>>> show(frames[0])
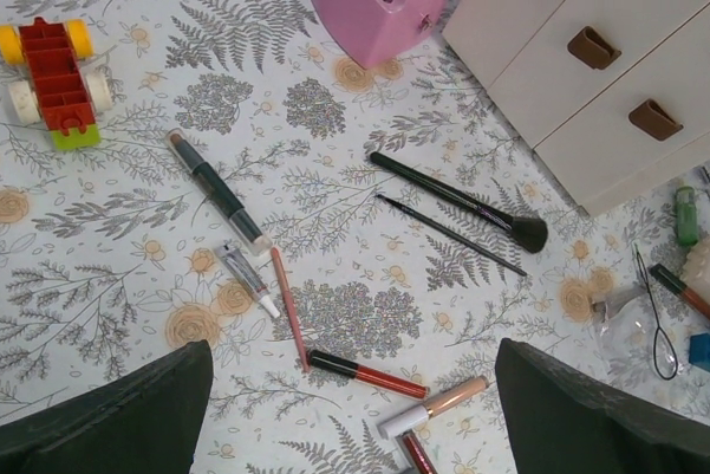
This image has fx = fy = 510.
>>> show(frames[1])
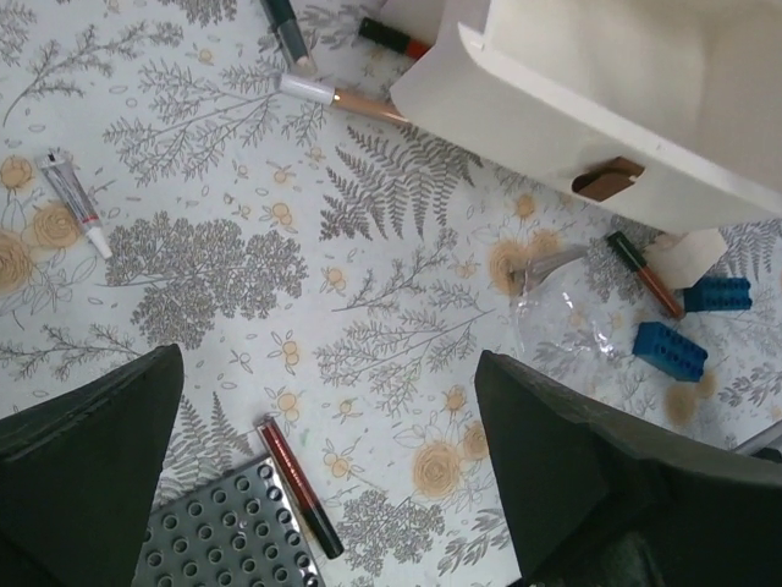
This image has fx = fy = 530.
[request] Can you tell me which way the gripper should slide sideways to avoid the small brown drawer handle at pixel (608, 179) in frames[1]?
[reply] left
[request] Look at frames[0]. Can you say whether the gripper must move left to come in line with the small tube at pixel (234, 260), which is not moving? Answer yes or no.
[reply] yes
